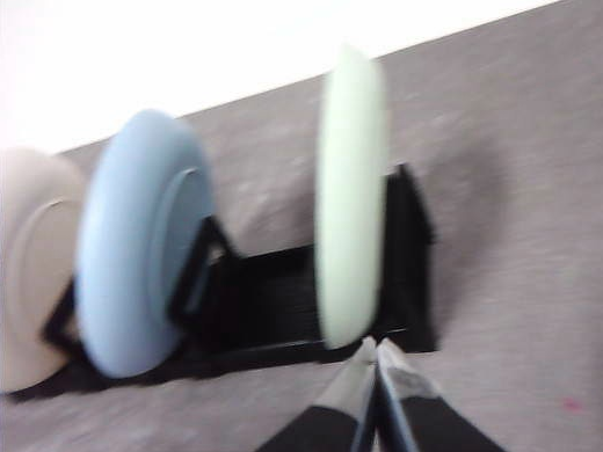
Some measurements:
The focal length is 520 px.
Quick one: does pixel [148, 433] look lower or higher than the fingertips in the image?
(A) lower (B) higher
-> A
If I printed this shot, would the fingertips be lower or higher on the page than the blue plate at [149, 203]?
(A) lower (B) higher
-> A
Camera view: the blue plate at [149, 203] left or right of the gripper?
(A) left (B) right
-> A
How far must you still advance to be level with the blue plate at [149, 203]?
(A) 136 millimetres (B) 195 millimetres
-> B
